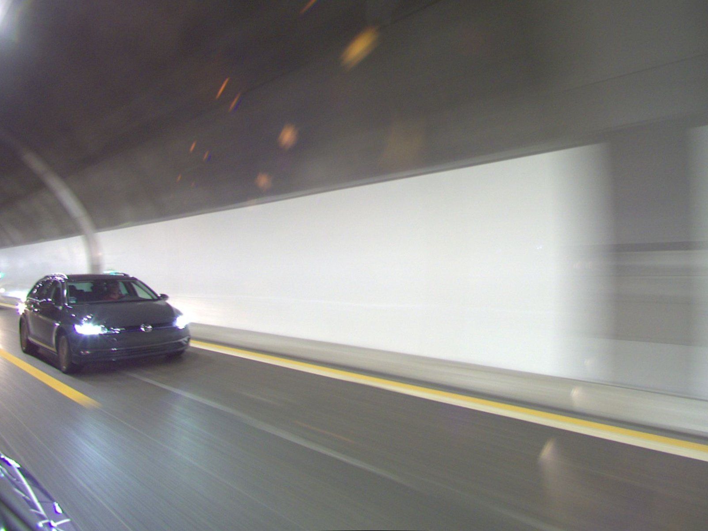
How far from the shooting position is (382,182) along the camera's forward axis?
26.1ft

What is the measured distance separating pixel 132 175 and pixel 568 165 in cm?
1260

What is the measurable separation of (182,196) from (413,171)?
7.86 m

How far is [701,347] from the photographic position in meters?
4.84

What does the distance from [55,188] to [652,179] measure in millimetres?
20377

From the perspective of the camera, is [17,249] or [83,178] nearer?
[83,178]

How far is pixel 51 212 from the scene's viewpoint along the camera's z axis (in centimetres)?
2056

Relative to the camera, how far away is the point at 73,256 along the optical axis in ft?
68.6

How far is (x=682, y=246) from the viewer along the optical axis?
199 inches

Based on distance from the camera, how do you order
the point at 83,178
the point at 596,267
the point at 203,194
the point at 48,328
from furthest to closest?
the point at 83,178, the point at 203,194, the point at 48,328, the point at 596,267

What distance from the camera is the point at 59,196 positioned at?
61.0 feet

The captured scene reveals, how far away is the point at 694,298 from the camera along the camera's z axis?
493 centimetres

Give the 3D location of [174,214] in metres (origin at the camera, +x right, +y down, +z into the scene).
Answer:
(-5.33, -1.49, 13.43)

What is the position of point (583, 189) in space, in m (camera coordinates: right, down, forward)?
(3.05, -0.98, 5.71)

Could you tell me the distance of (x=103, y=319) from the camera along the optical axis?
26.4ft

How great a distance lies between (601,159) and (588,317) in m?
2.00

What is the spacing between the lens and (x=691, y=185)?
4.93 m

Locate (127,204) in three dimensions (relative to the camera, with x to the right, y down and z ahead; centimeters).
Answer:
(-762, -201, 1529)

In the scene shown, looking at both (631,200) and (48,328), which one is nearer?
(631,200)

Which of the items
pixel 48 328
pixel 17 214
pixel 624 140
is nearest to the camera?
pixel 624 140

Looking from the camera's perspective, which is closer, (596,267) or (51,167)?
(596,267)

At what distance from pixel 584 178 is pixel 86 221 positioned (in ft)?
61.7

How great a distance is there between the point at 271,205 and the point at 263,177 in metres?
0.62
